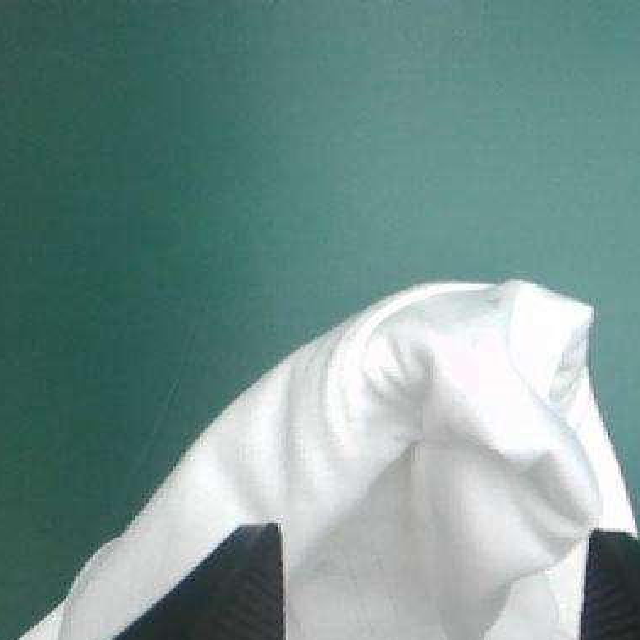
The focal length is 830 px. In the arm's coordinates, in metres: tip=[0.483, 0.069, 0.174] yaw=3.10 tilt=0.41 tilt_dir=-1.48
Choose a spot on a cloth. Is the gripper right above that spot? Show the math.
Cloth: pixel (427, 452)
Spot straight below the gripper: (437, 558)
Offset right in the picture ≈ -0.002 m
Offset up in the picture ≈ 0.019 m
Picture right, in the arm's axes = (cos(yaw), sin(yaw)) = (cos(3.10), sin(3.10)) = (-0.999, 0.042)
Picture up, in the arm's axes = (-sin(yaw), cos(yaw)) = (-0.042, -0.999)
Move = offset right × picture right + offset up × picture up = -0.002 × (-0.999, 0.042) + 0.019 × (-0.042, -0.999) = (0.001, -0.019) m
New position = tip + move = (0.483, 0.069) + (0.001, -0.019) = (0.484, 0.050) m
Distance to move = √(0.001² + (-0.019)²) = 0.019 m
Lined up (within 0.02 m)? 0.019 < 0.02, so yes
